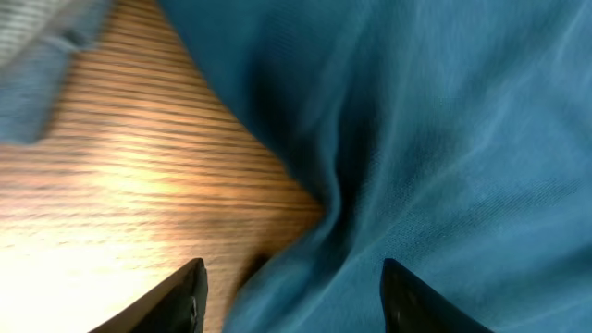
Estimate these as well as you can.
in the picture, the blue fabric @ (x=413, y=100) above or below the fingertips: above
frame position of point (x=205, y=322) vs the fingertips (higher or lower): lower
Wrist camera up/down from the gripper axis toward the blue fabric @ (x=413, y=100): up
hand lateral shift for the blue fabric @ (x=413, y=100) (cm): right by 5
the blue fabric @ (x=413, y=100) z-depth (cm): 13
